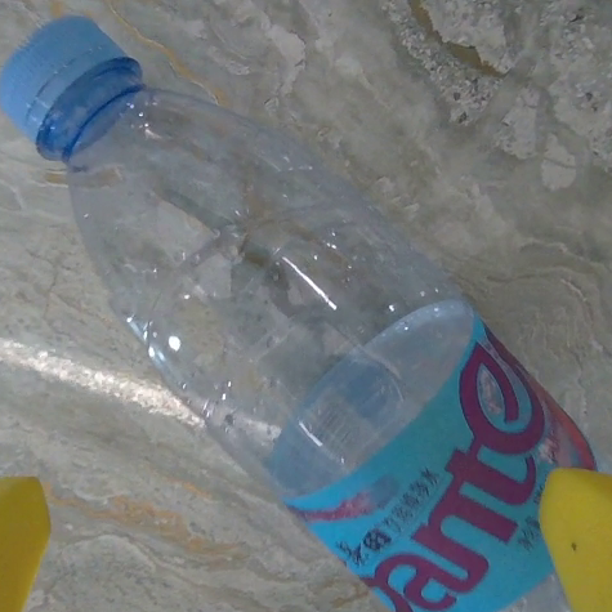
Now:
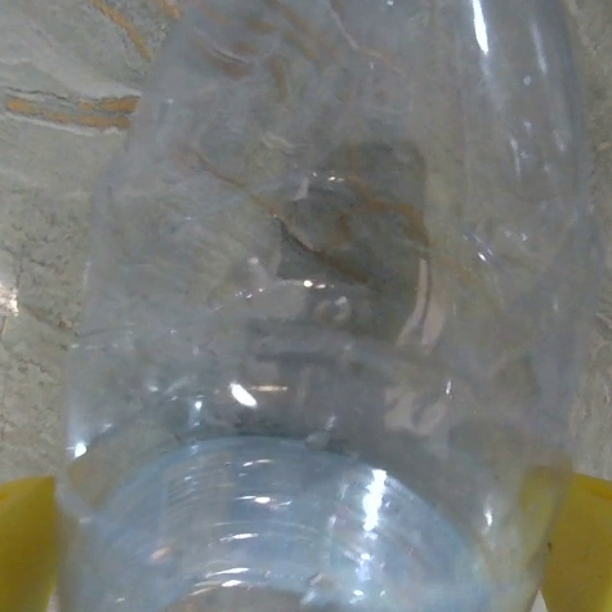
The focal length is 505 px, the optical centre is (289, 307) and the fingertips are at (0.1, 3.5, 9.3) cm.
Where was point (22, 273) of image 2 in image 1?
[57, 276]
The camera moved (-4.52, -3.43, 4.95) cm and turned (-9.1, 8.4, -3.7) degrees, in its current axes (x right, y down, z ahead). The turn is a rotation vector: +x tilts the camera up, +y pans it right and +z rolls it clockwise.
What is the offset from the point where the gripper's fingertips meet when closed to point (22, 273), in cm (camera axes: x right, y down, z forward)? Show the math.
Match in image 1: (57, 276)
Lens distortion: small
Without the rotation = (57, 276) rotated by (9.1, -8.4, 3.7) degrees = (-42, 168)
Disparity in y = 168 - 273 = -105 px
Pixels from centre = 168 - 307 = -139 px
Depth = (focal length * move down - pixels from centre * move ahead) / disparity = (505 * (-3.43) - (-139) * 4.95) / (-105) = (-1732.15 - (-688.05)) / (-105) = -1044.1 / (-105) = 9.9 cm
Right of the camera = (x - centre x) * depth / focal length = (22 - 289) * 9.9 / 505 = -5.2 cm
Down from the camera = (y - centre y) * depth / focal length = (273 - 307) * 9.9 / 505 = -0.7 cm
From the fingertips = (right, down, depth) - fingertips = (-5.2, -0.7, 9.9) - (0.1, 3.5, 9.3) = (-5.3, -4.2, 0.6) cm
Would the fingertips close on that exact spot? no
